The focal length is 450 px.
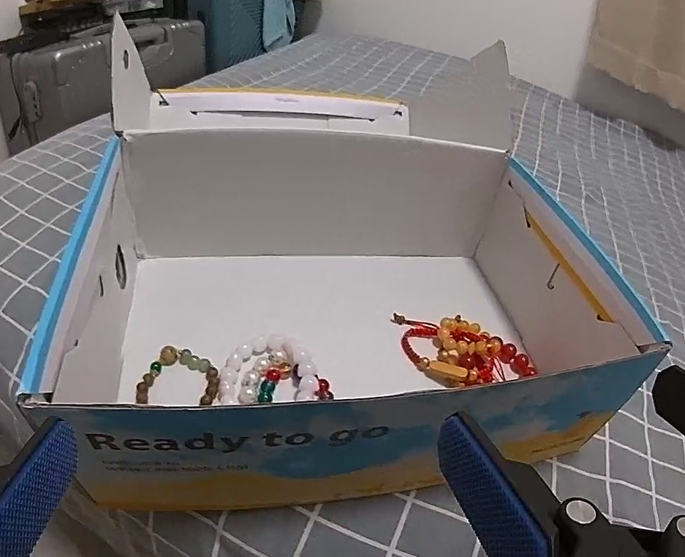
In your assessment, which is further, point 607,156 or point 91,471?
point 607,156

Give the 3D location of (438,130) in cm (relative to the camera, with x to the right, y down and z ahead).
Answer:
(12.1, -17.8, 51.8)

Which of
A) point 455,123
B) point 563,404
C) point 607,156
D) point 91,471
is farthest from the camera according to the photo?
point 607,156

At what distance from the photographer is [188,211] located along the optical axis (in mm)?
347

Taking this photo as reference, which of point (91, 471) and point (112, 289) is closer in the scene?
point (91, 471)

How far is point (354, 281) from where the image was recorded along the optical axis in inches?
15.39

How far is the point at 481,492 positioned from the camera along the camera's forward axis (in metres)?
0.090

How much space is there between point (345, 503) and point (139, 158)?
279 mm

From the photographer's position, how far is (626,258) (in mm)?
562

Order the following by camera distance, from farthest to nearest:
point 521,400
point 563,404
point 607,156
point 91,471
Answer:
point 607,156
point 563,404
point 521,400
point 91,471

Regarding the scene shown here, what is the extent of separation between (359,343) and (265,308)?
0.257ft

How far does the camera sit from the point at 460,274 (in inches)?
16.82

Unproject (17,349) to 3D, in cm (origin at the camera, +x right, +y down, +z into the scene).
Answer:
(-24.6, 5.4, 27.6)

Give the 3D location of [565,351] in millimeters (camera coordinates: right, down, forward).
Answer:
(176, 54, 317)

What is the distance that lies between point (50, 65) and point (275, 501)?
78.7 centimetres

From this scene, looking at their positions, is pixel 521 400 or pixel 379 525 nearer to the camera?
pixel 521 400

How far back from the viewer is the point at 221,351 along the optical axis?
30.6 centimetres

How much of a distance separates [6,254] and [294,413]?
356mm

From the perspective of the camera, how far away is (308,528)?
0.228 metres

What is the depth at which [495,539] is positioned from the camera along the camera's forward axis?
80 millimetres

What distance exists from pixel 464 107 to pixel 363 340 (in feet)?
0.946

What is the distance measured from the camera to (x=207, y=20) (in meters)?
0.944

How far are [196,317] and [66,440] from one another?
239mm
